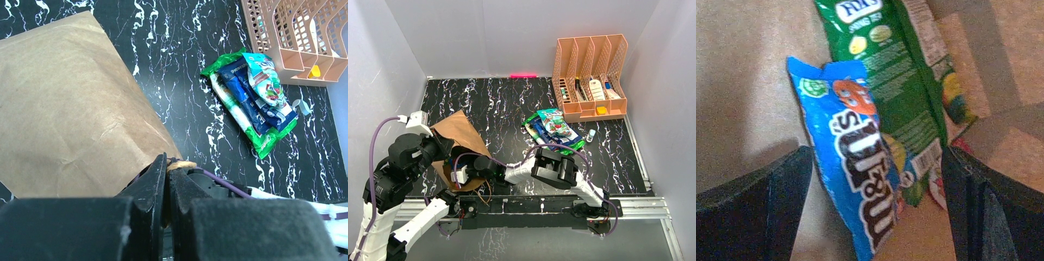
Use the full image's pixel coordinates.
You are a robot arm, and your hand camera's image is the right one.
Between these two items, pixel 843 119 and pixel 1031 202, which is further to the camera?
pixel 843 119

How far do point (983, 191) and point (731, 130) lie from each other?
0.388ft

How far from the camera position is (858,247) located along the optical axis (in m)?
0.172

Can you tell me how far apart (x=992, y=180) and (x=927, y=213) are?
160 millimetres

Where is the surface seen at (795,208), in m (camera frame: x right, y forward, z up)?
(-0.029, 0.121, -0.031)

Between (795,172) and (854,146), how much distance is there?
0.052m

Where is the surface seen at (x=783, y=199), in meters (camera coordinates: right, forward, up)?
(-0.030, 0.108, -0.024)

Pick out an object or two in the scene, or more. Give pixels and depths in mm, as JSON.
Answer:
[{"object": "blue packet", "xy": [855, 152], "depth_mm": 169}, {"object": "green packet", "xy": [889, 62], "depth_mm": 213}]

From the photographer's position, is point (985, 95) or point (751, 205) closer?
point (751, 205)

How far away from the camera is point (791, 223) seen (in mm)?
116

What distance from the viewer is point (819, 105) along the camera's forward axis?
0.161m

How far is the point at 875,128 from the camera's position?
179 mm

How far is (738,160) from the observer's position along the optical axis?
0.148 metres

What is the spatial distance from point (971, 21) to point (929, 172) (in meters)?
0.131

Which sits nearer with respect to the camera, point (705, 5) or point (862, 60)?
point (705, 5)

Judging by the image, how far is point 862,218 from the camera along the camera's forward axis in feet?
0.562

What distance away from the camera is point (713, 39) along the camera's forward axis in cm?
14.7

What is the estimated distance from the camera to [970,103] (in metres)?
0.274
